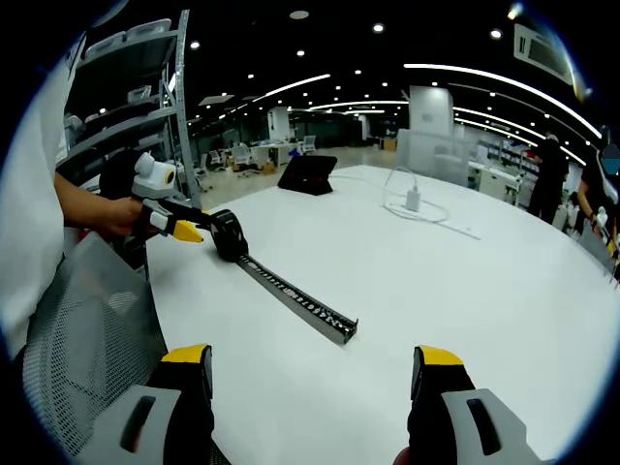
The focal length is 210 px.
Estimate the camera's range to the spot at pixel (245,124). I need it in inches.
190.1 inches
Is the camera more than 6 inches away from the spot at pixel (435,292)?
yes
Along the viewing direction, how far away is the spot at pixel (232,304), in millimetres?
261 millimetres
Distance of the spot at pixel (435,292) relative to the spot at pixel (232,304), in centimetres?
29.0 centimetres
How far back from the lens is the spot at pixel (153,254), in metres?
0.396 metres
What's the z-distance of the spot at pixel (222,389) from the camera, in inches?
6.1 inches
